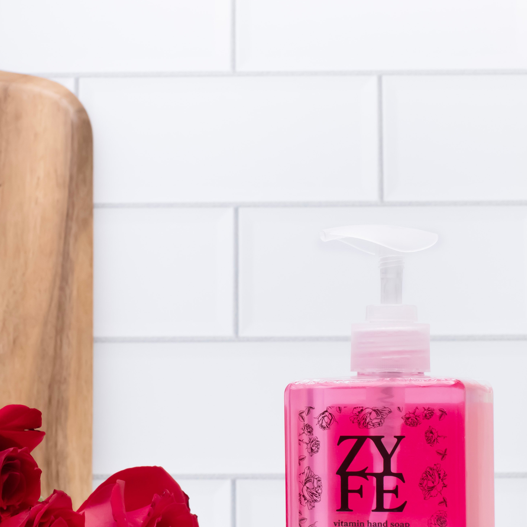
For the log: distance between the white pump dispenser @ [390, 314] and the liquid soap dispenser @ [389, 463] (cm)? Use a full sentence. The distance of the white pump dispenser @ [390, 314] from the liquid soap dispenser @ [389, 463] is about 7.1 centimeters.
